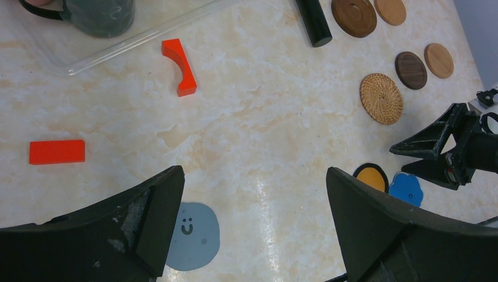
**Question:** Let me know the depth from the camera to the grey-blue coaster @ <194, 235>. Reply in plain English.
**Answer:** Roughly 0.328 m from the viewpoint.

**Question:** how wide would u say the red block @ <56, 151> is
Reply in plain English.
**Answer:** Looks like 0.026 m.

